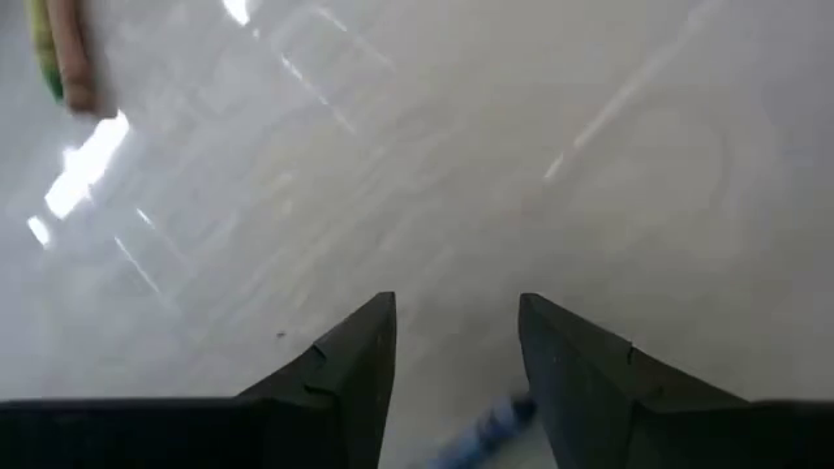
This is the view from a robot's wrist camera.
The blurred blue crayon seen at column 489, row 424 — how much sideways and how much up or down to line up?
right 0.8 centimeters, down 3.1 centimeters
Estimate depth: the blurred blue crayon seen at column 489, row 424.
11.4 centimeters
